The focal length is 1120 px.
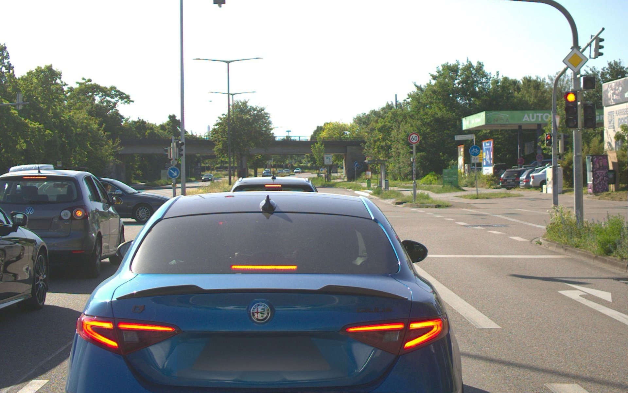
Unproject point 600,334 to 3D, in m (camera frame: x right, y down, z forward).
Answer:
(2.82, 1.38, 10.95)

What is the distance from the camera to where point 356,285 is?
4888mm

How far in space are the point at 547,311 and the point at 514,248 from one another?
1072 cm

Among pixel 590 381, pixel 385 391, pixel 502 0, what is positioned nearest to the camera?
pixel 385 391

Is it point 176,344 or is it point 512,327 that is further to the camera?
point 512,327

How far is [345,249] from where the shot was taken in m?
5.10

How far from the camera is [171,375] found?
4616 millimetres

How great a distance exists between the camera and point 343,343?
4590mm

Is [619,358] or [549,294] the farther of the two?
[549,294]

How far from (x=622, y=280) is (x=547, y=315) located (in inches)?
185

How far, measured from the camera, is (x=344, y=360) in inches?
182

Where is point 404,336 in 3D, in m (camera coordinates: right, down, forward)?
(0.38, 0.59, 4.66)

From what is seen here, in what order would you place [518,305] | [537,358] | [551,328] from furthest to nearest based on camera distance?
1. [518,305]
2. [551,328]
3. [537,358]

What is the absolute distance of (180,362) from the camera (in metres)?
4.60

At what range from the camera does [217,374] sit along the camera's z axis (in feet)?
15.2

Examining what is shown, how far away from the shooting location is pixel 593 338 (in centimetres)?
1079

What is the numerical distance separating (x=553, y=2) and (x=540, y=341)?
1557cm

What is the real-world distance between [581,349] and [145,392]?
20.6 ft

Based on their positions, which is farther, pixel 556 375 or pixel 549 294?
pixel 549 294

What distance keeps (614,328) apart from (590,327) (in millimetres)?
237

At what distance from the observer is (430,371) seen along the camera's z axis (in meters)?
4.71

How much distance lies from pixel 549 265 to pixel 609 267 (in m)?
1.00

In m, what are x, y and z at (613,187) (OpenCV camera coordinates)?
(14.96, -0.26, 55.55)
